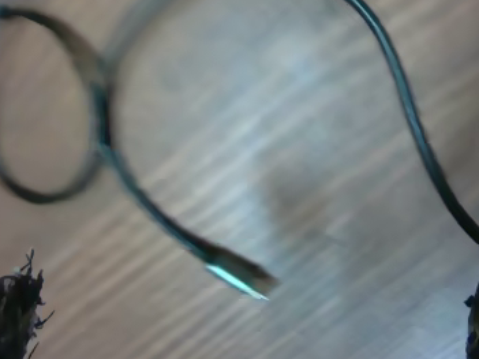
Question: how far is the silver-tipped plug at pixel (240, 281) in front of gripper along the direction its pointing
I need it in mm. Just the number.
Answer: 88

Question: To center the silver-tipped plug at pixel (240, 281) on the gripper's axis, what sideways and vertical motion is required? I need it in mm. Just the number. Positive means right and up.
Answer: [-8, -76]

